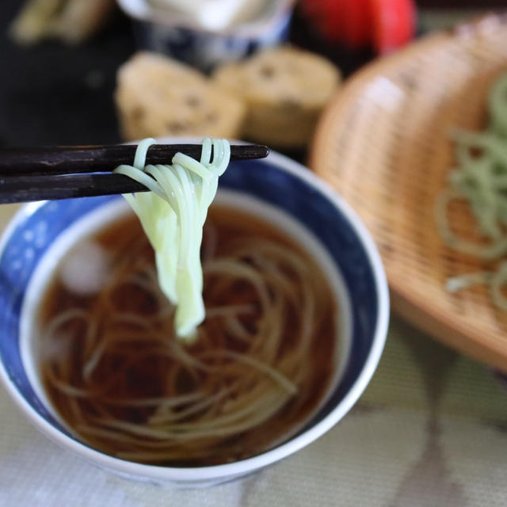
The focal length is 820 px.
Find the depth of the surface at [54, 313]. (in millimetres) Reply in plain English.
I'd say 242 mm.
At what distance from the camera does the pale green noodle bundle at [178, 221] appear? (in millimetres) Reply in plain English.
210 mm, roughly.
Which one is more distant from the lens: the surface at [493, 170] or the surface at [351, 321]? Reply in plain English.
The surface at [493, 170] is farther.
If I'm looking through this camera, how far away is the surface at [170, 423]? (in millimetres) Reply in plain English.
Roughly 228 mm from the viewpoint.
